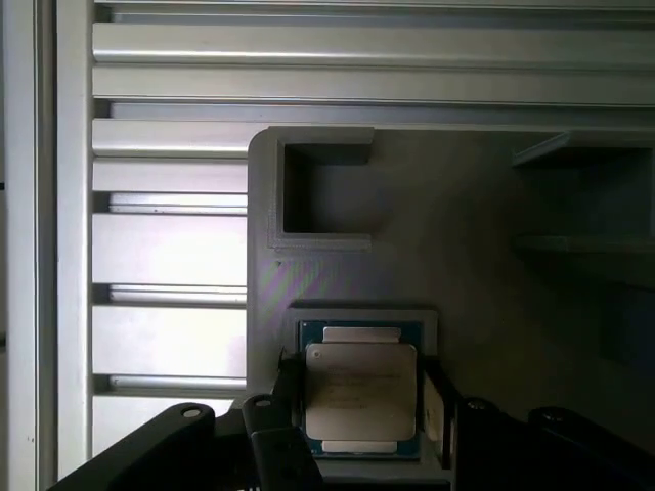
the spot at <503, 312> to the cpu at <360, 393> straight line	6.7 cm
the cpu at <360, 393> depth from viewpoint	15.4 cm
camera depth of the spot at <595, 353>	16.5 cm
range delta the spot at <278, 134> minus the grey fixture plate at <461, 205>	-3.6 cm
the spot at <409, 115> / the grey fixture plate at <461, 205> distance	4.4 cm
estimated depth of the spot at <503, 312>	16.5 cm
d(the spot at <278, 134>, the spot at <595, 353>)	15.3 cm
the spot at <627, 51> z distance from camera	16.7 cm
